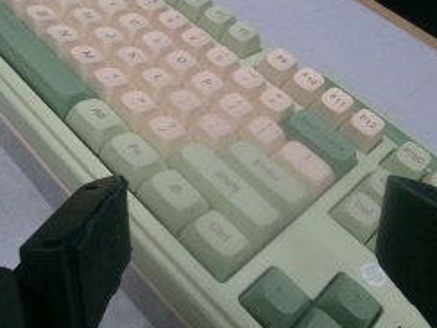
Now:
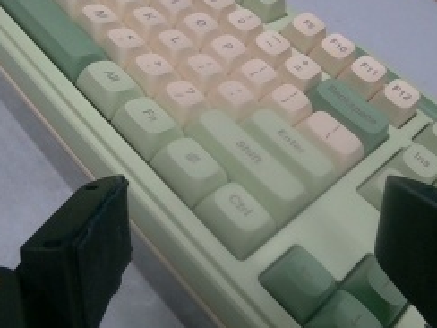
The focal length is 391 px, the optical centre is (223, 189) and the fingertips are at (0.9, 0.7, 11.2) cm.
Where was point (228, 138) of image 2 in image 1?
[208, 169]
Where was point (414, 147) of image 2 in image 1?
[380, 172]
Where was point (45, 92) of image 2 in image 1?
[36, 129]
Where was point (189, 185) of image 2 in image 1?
[172, 214]
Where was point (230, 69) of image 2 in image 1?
[209, 103]
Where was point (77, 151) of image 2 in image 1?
[67, 183]
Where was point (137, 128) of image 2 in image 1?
[123, 162]
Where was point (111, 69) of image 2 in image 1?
[98, 106]
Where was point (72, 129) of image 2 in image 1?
[62, 164]
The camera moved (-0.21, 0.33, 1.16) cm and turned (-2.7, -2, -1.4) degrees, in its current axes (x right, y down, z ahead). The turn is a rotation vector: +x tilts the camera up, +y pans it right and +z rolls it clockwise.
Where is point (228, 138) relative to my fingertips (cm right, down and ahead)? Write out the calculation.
Match in image 1: (208, 169)
Lens distortion: small
With the camera's turn undone = (208, 169) rotated by (2.7, 2, 1.4) degrees = (222, 150)
Shift in y = 150 − 138 = 12 px
Pixels from centre = 150 − 189 = -39 px
Depth = (focal length × move down − pixels from centre × move ahead) ÷ shift = (391 × 0.33 − (-39) × 1.16) ÷ 12 = (129.03 − (-45.24)) ÷ 12 = 174.27 ÷ 12 = 14.5 cm
Right of the camera = (x − centre x) × depth ÷ focal length = (228 − 223) × 14.5 ÷ 391 = 0.2 cm
Down from the camera = (y − centre y) × depth ÷ focal length = (138 − 189) × 14.5 ÷ 391 = -1.9 cm
Offset = (right, down, depth) − fingertips = (0.2, -1.9, 14.5) − (0.9, 0.7, 11.2) = (-0.7, -2.6, 3.3) cm
Between the fingers? no
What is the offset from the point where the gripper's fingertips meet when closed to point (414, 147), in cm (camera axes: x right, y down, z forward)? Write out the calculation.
Match in image 1: (380, 172)
Lens distortion: small
With the camera's turn undone = (380, 172) rotated by (2.7, 2, 1.4) degrees = (397, 157)
Shift in x = 397 − 414 = -17 px
Pixels from centre = 397 − 223 = 174 px
Depth = (focal length × move right − pixels from centre × move ahead) ÷ shift = (391 × (-0.21) − 174 × 1.16) ÷ (-17) = (-82.11 − 201.84) ÷ (-17) = -283.95 ÷ (-17) = 16.7 cm
Right of the camera = (x − centre x) × depth ÷ focal length = (414 − 223) × 16.7 ÷ 391 = 8.2 cm
Down from the camera = (y − centre y) × depth ÷ focal length = (147 − 189) × 16.7 ÷ 391 = -1.8 cm
Offset = (right, down, depth) − fingertips = (8.2, -1.8, 16.7) − (0.9, 0.7, 11.2) = (7.3, -2.5, 5.5) cm
Between the fingers? no
